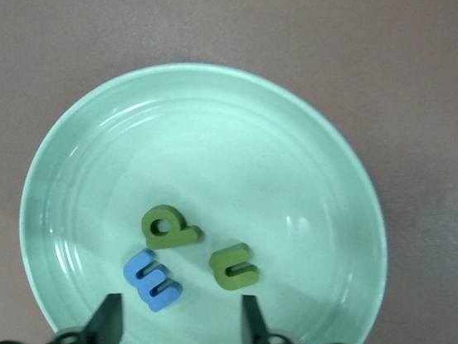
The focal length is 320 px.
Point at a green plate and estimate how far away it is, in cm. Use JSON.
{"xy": [210, 141], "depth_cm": 17.6}
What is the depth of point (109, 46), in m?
0.181
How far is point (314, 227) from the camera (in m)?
0.174
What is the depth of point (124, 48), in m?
0.179
